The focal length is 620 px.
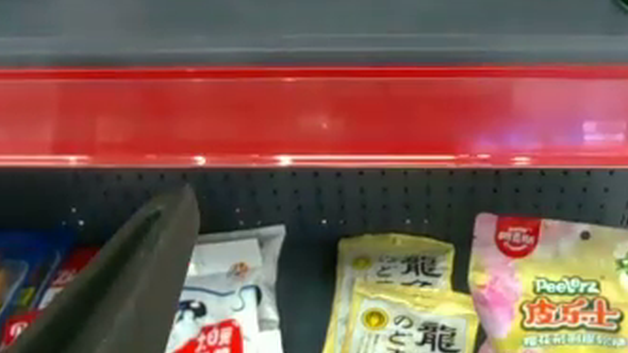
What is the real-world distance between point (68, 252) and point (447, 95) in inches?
25.58

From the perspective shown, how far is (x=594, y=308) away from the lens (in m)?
0.468

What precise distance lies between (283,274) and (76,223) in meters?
0.265

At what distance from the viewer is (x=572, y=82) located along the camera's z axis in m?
0.231

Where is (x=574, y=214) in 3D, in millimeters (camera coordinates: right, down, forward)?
(300, 43, 678)

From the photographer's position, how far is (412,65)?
0.241 metres

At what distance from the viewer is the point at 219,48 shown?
0.844ft

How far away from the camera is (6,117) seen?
0.884 ft

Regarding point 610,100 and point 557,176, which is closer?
point 610,100

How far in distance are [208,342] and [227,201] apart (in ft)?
0.599

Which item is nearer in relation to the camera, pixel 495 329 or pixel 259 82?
pixel 259 82

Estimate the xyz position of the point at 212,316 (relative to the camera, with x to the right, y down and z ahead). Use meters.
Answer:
(-0.099, 0.140, 0.620)

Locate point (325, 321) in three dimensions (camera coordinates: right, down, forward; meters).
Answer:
(0.014, 0.157, 0.657)

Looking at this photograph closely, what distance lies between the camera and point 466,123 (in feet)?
0.787

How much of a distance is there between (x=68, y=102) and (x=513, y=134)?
0.178 meters

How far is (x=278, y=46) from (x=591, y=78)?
12.3cm

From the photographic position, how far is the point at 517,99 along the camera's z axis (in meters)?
0.235

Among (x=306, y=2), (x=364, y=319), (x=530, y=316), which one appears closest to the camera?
(x=306, y=2)

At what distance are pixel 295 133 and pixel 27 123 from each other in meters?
0.110

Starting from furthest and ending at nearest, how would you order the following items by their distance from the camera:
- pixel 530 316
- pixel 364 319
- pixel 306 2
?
pixel 364 319 → pixel 530 316 → pixel 306 2

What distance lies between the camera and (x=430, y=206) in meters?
0.698

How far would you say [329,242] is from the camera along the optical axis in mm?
738
